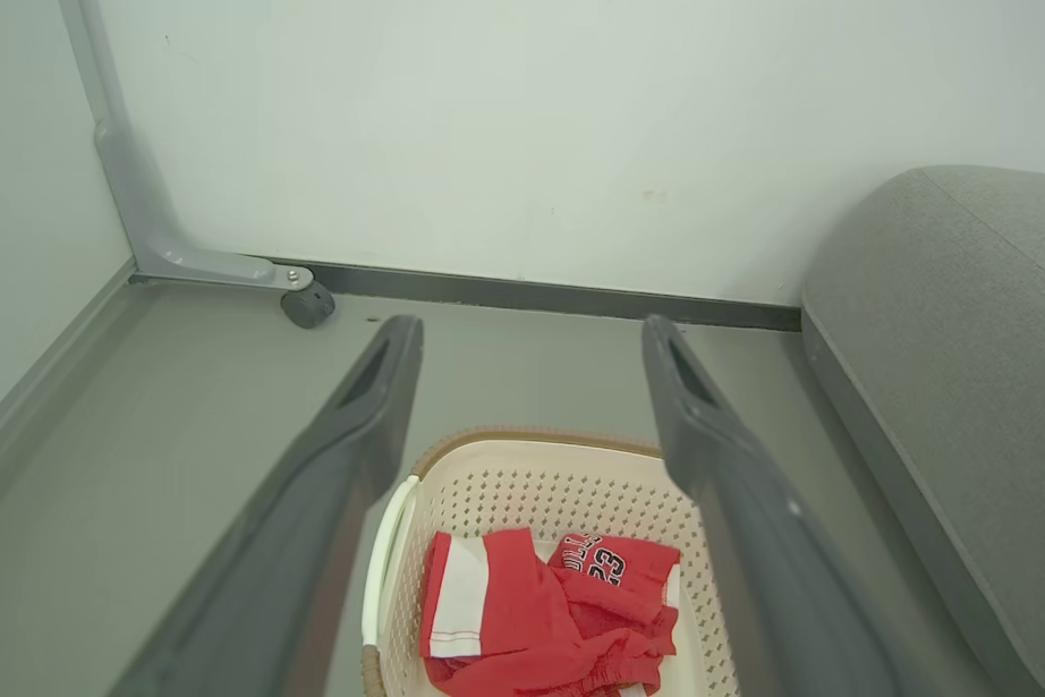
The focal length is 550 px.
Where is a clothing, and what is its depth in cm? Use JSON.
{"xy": [517, 642], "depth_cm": 42.0}
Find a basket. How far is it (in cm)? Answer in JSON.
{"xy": [557, 483], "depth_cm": 47.6}
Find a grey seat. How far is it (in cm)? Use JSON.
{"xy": [1030, 338], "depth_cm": 43.4}
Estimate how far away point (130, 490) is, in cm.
48.8
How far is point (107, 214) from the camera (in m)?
0.586
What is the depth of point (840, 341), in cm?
63.8
